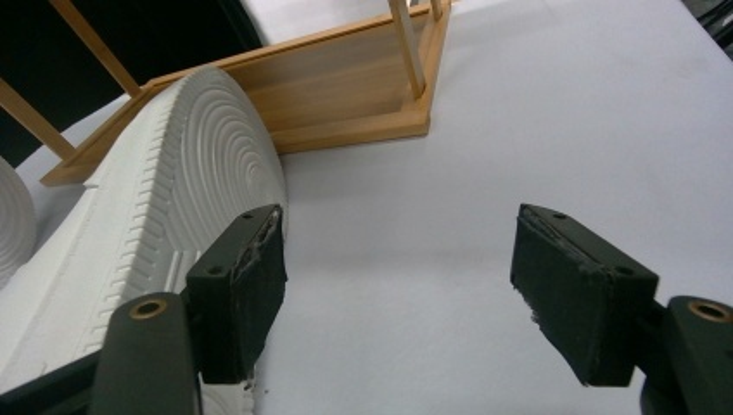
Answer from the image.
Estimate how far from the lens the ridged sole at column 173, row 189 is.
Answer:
approximately 15.0 centimetres
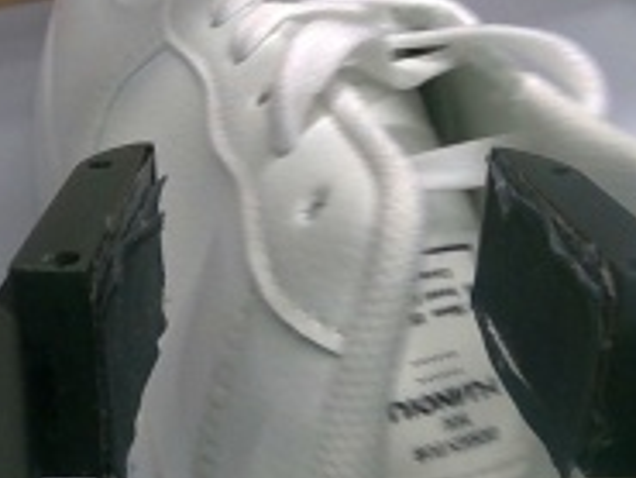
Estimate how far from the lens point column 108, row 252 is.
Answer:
approximately 7.8 centimetres
